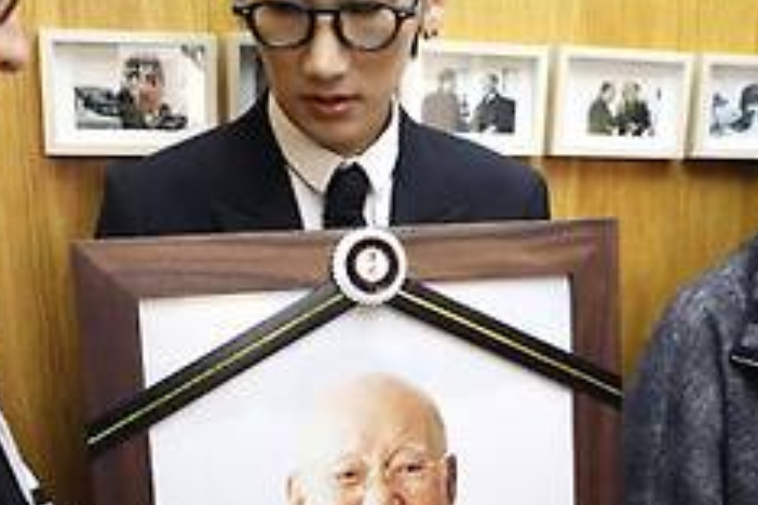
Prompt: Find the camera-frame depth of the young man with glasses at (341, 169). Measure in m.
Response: 1.151

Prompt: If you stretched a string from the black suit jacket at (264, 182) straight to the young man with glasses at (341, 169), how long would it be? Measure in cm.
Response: 7.9

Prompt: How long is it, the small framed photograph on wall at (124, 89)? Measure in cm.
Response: 19.0

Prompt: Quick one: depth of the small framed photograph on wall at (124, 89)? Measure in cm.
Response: 126.4

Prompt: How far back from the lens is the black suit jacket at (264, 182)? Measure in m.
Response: 1.161

